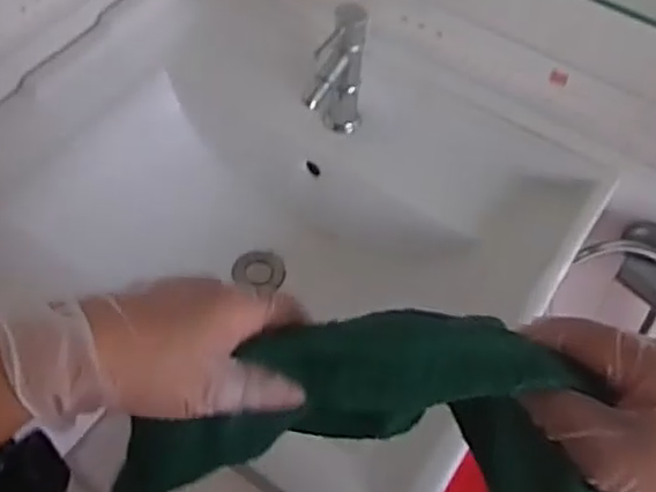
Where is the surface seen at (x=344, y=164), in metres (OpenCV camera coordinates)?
(0.019, -0.095, 0.844)

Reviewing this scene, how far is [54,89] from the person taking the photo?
81.3 cm

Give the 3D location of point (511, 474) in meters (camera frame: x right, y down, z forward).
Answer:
(0.089, 0.111, 0.363)

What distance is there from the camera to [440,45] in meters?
0.774

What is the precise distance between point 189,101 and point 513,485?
66.2 cm

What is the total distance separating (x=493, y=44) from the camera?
75.1cm

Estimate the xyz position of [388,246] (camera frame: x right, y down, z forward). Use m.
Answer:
(0.069, 0.000, 0.843)

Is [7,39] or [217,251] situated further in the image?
[217,251]

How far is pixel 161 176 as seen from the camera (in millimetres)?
896

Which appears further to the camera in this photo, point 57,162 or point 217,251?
point 217,251

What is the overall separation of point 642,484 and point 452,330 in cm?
10.0

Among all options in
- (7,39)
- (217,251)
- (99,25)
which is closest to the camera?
(7,39)

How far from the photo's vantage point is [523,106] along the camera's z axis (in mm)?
761

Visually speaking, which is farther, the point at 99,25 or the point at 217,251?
the point at 217,251

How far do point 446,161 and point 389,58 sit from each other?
0.130m

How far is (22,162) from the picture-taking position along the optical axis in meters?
0.803

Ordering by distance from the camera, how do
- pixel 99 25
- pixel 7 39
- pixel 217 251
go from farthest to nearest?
pixel 217 251 → pixel 99 25 → pixel 7 39

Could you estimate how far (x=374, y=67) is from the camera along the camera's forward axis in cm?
81.0

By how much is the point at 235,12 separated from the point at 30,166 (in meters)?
0.297

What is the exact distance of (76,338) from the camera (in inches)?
11.92

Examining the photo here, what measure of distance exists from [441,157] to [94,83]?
409 millimetres

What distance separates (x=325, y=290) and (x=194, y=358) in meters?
0.543

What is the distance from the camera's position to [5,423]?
317mm
